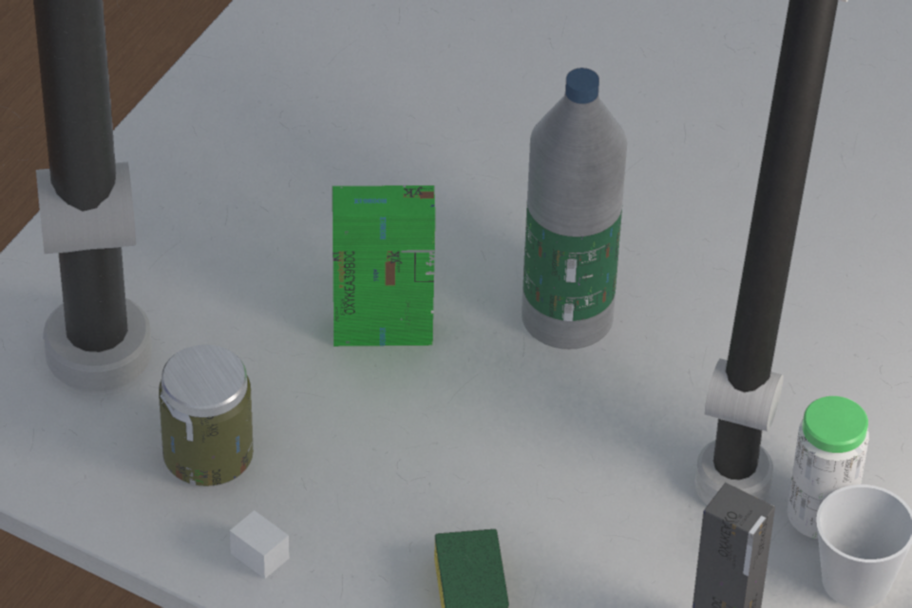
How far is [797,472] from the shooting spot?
305.0 centimetres

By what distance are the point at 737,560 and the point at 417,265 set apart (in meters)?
0.46

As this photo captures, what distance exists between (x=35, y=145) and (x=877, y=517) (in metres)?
1.92

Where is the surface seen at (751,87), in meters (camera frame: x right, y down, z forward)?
(0.300, -0.219, 3.488)

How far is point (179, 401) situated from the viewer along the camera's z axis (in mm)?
3045

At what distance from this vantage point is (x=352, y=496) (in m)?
3.12

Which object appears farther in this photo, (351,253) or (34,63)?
(34,63)

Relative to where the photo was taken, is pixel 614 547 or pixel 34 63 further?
pixel 34 63

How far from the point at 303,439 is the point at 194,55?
524mm

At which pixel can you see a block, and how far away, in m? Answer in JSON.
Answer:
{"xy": [259, 544], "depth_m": 3.038}

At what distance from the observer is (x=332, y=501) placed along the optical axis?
311.5cm

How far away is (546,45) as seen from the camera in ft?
11.56

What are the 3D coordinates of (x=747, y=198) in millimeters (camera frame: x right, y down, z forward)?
(286, -104, 3383)

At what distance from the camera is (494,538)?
304.4cm

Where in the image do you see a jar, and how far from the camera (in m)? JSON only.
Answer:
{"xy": [205, 415], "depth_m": 3.049}

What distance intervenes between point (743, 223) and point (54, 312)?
26.65 inches

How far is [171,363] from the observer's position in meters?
3.07

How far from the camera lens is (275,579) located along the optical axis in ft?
10.02
